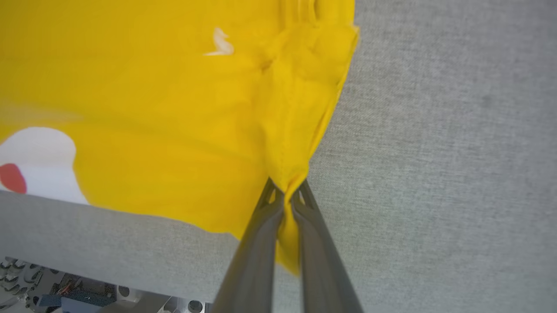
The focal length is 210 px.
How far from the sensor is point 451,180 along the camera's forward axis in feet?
0.358

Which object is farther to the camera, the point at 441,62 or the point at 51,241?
the point at 51,241

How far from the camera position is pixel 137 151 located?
0.117 m

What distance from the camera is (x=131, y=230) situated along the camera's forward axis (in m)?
0.136

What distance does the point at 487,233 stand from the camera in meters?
0.114

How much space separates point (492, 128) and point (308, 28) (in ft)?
0.335

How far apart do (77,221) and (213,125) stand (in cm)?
12.3

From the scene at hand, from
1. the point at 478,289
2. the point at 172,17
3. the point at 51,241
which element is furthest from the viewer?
the point at 51,241

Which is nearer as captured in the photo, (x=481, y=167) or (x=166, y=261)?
(x=481, y=167)

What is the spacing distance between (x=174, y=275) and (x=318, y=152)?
12.5cm

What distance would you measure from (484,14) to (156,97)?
162 millimetres

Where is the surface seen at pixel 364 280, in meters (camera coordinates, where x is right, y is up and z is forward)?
(0.050, -0.073, 0.126)

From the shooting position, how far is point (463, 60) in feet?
0.325

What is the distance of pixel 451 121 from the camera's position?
104mm

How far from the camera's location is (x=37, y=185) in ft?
0.442

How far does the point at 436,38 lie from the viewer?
98 millimetres

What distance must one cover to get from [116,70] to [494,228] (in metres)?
0.216

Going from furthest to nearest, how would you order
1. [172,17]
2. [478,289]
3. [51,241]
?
[51,241] → [478,289] → [172,17]

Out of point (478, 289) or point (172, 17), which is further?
point (478, 289)

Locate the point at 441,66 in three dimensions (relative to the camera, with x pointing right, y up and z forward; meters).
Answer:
(0.077, 0.042, 0.100)

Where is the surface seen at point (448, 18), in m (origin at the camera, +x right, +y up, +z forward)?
(0.079, 0.064, 0.097)

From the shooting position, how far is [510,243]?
11.4 cm

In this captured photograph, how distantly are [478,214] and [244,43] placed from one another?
149mm
